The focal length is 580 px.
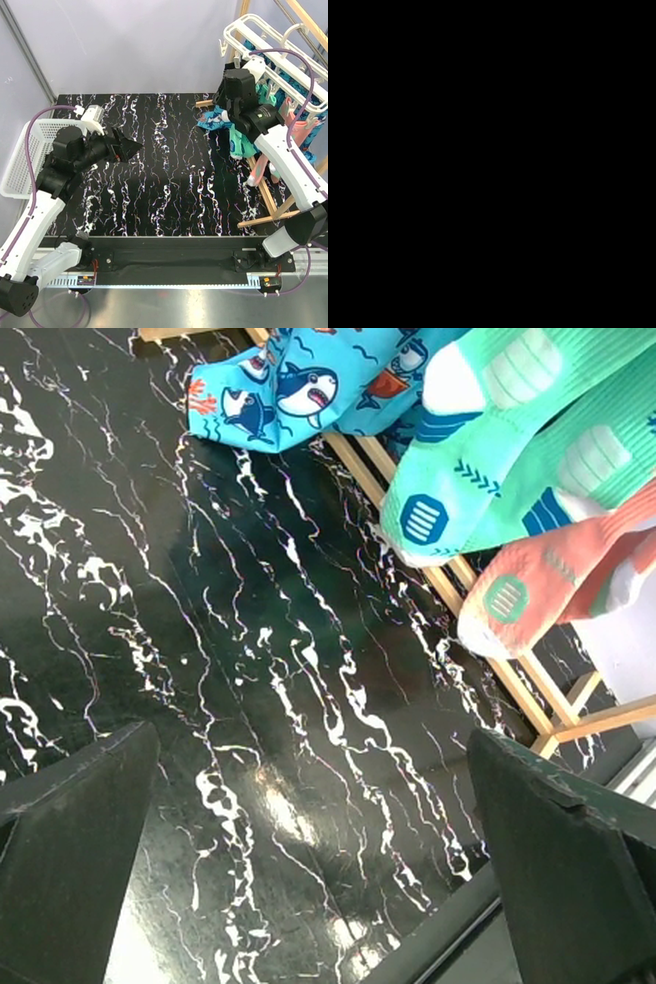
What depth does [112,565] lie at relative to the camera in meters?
0.461

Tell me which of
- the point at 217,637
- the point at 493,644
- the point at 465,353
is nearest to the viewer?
the point at 465,353

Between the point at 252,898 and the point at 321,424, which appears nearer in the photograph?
the point at 252,898

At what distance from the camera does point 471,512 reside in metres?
0.513

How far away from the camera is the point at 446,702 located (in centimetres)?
60.6

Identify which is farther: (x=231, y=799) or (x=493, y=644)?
(x=493, y=644)

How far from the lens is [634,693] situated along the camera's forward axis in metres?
0.826

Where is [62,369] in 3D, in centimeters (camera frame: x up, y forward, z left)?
(25.2, 50.3, 23.4)

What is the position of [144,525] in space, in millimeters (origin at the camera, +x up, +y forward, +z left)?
(111, 490, 157)

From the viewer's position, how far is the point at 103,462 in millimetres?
491

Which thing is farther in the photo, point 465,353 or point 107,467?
point 107,467

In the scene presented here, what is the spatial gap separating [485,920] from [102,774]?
0.514 m

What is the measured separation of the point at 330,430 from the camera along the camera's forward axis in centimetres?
62.5

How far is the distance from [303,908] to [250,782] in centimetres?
10.6

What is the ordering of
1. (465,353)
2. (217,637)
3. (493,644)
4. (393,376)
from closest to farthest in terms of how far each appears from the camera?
(465,353)
(217,637)
(393,376)
(493,644)

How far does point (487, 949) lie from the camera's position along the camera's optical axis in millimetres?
516

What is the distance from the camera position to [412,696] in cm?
58.3

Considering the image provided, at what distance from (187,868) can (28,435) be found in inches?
14.38

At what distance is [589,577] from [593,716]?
150 millimetres

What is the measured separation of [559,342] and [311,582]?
28.4cm

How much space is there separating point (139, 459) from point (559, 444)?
0.359m

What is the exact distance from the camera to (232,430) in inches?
22.05

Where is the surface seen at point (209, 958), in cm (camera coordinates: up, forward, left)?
(-21.1, 39.2, 8.3)
